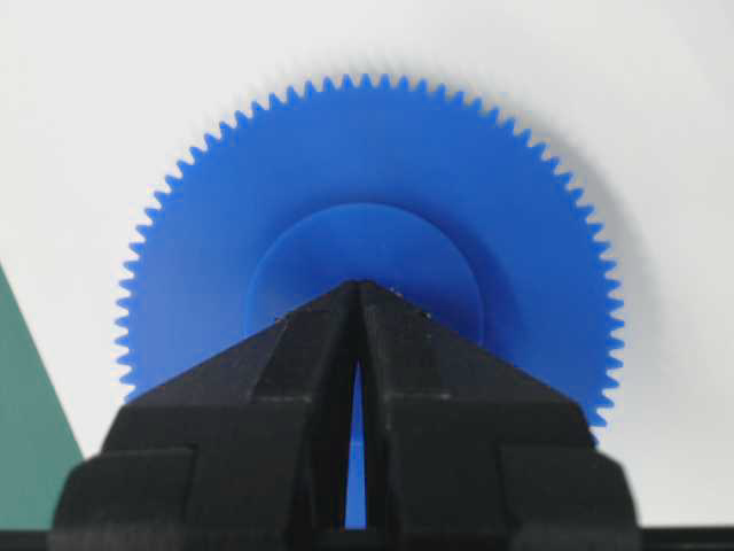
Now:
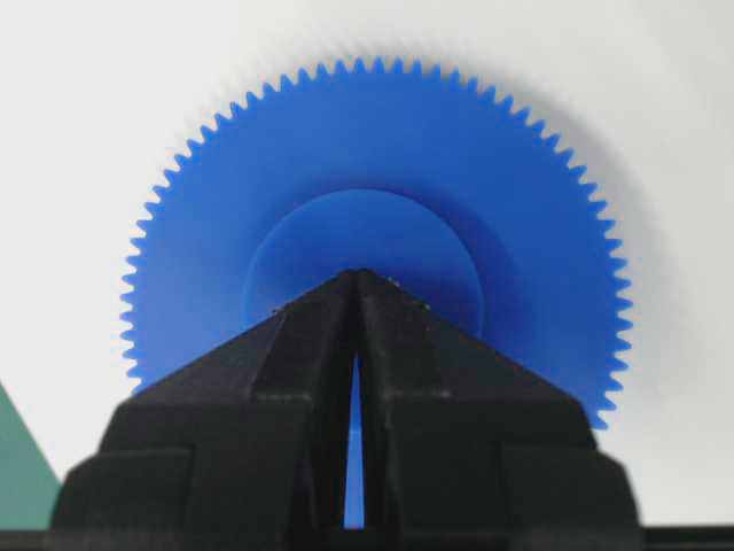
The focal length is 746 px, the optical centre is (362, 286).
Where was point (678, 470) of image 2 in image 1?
[651, 412]
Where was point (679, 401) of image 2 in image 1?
[661, 346]
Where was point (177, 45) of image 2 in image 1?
out of view
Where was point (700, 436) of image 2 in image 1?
[676, 382]
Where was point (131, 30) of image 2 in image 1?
out of view
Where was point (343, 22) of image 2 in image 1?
out of view
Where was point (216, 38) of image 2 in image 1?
out of view
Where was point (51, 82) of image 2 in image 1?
out of view
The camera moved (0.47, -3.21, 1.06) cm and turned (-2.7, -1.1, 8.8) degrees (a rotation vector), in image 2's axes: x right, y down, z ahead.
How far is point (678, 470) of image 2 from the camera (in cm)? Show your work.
Match in image 1: (651, 412)
Lens distortion: small
With the camera's turn undone = (651, 412) rotated by (2.7, 1.1, -8.8) degrees = (679, 330)
Shift in y = 330 - 470 = -140 px
Pixels from centre = 330 - 286 = 44 px
Depth = (focal length * move down - pixels from centre * move ahead) / shift = (746 * (-3.21) - 44 * 1.06) / (-140) = (-2394.66 - 46.64) / (-140) = -2441.3 / (-140) = 17.4 cm
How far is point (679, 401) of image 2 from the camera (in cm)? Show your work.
Match in image 1: (661, 346)
Lens distortion: small
With the camera's turn undone = (661, 346) rotated by (2.7, 1.1, -8.8) degrees = (680, 263)
Shift in y = 263 - 401 = -138 px
Pixels from centre = 263 - 286 = -23 px
Depth = (focal length * move down - pixels from centre * move ahead) / shift = (746 * (-3.21) - (-23) * 1.06) / (-138) = (-2394.66 - (-24.38)) / (-138) = -2370.28 / (-138) = 17.2 cm
